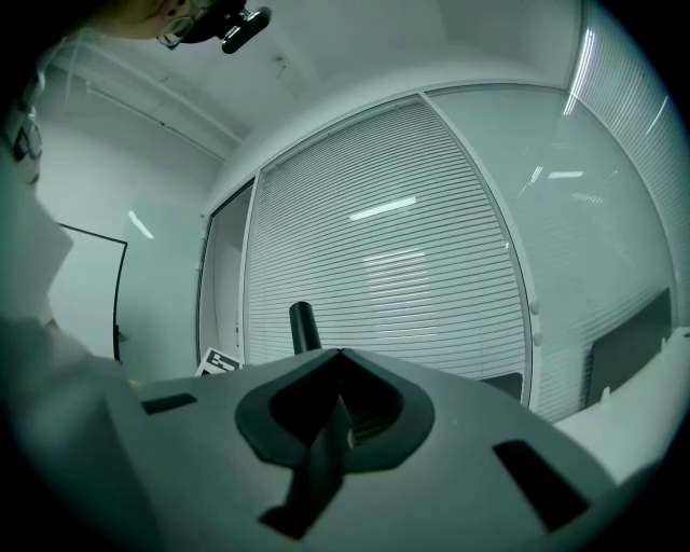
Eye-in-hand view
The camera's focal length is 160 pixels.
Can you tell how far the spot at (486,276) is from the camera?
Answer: 40.5 cm
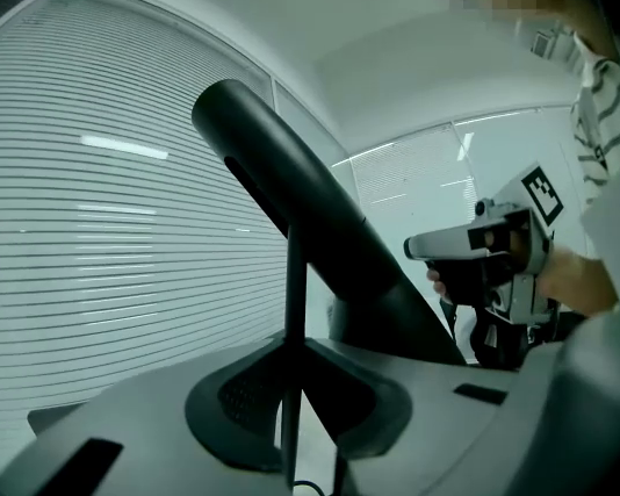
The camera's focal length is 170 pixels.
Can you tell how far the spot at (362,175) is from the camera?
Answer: 180.5 cm
